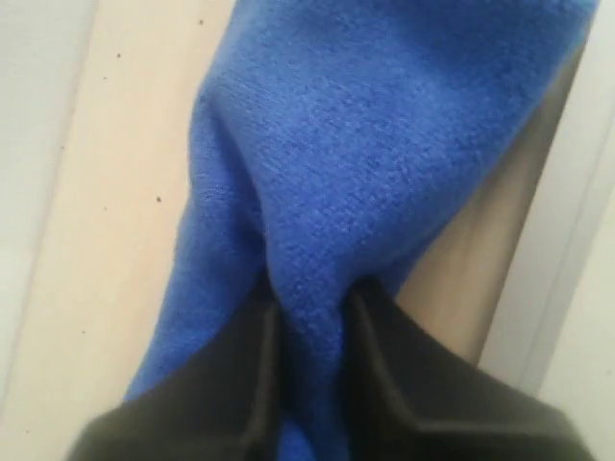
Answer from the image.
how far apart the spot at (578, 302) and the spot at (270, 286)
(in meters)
~0.079 meters
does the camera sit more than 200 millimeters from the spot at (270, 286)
No
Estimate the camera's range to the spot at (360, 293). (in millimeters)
About 104 millimeters from the camera.
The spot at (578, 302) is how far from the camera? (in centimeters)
The spot at (578, 302) sits about 12.2 centimeters away.
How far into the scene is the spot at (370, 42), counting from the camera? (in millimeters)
It's about 104 millimeters away.
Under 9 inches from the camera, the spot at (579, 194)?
Yes
